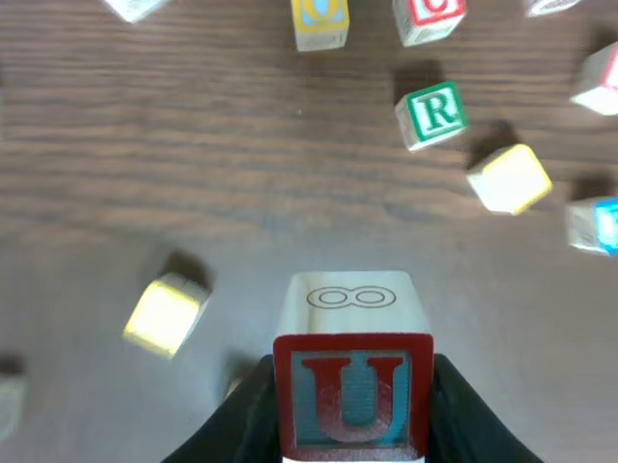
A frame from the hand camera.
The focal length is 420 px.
Give me the depth of the spot at (179, 55). Use mm. Tell me briefly.
Answer: Measured from the camera, the spot at (179, 55) is 257 millimeters away.
How far into the scene is the spot at (393, 103), counting from the camera? Use mm. Tell me briefly.
Answer: The range from the camera to the spot at (393, 103) is 258 millimeters.
Distance of the spot at (200, 211) from the lens? Use mm. Tell me briefly.
Answer: Measured from the camera, the spot at (200, 211) is 264 millimeters away.
If I'm looking through this camera, how far away is the spot at (97, 210)? Use mm. Tell me briefly.
Answer: In this image, the depth of the spot at (97, 210) is roughly 264 millimeters.
How much distance separates the camera from the spot at (547, 35)? Use mm. Tell me briefly.
Answer: Looking through the camera, the spot at (547, 35) is about 253 millimeters away.
What's the range from the camera to the spot at (137, 133)? Use mm. Tell me briefly.
Answer: Seen from the camera, the spot at (137, 133) lies at a depth of 260 millimeters.
Not the pixel distance, the real one: how far is the spot at (97, 210) from the spot at (393, 103)? Use mm. Tell me briefly.
Answer: The real-world distance between the spot at (97, 210) and the spot at (393, 103) is approximately 193 millimeters.
i need the depth for the spot at (285, 148)
Use mm. Tell me briefly.
Answer: The spot at (285, 148) lies at roughly 260 millimeters from the camera.
